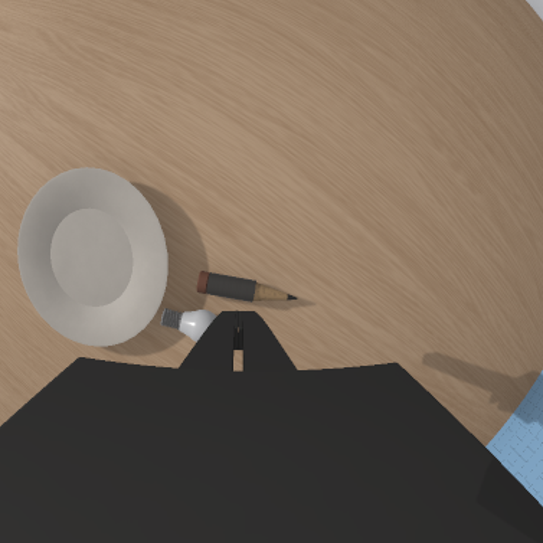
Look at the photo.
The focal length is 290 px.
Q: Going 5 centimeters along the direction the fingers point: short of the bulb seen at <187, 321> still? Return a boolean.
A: true
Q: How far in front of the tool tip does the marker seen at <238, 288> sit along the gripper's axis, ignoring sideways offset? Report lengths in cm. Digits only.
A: 8.4
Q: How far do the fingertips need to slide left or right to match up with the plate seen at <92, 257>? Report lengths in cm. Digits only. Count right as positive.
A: -13.7
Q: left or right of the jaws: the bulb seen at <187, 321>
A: left
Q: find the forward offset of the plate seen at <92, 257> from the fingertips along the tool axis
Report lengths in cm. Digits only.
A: 9.8
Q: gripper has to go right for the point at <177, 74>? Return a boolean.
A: false
